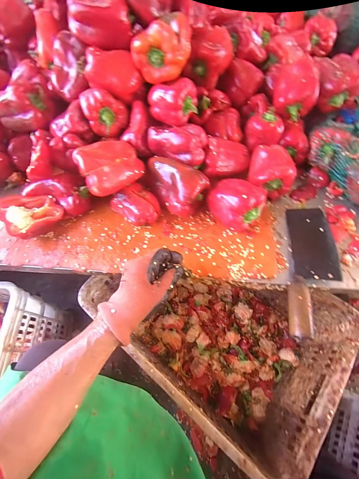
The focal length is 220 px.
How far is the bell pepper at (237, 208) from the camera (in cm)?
39.4
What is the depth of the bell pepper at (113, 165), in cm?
38.1
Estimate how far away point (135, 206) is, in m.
0.376
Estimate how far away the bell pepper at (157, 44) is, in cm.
37.7
